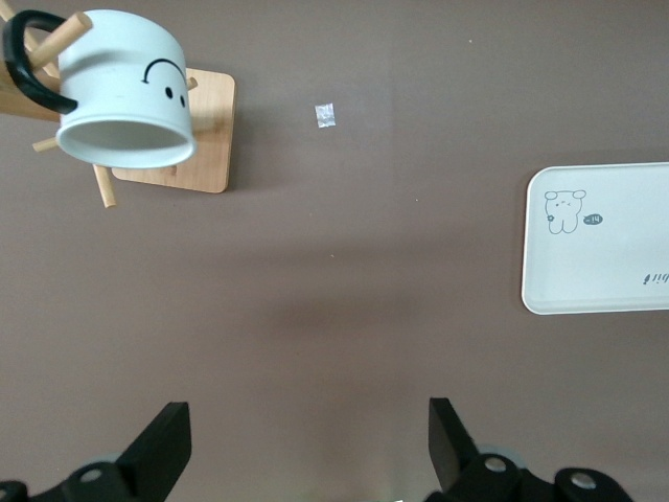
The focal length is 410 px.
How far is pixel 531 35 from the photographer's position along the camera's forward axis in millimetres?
535

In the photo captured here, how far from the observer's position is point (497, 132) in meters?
0.562

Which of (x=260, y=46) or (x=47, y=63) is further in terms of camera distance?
(x=260, y=46)

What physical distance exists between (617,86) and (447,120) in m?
0.234

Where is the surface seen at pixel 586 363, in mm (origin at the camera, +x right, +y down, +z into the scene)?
(393, 170, 634)

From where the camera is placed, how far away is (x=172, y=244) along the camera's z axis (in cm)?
59.5

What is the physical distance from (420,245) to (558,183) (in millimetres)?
214

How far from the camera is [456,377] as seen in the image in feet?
2.095

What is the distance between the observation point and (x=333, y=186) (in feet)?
1.894

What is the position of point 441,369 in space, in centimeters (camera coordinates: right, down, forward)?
(16.3, 18.0, 63.6)

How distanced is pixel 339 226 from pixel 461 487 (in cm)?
50.4

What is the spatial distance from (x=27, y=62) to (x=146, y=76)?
6.4 cm

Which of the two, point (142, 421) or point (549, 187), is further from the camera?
point (142, 421)

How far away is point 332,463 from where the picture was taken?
0.672 m

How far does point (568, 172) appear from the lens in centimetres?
57.1

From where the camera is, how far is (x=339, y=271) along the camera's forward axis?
603 mm
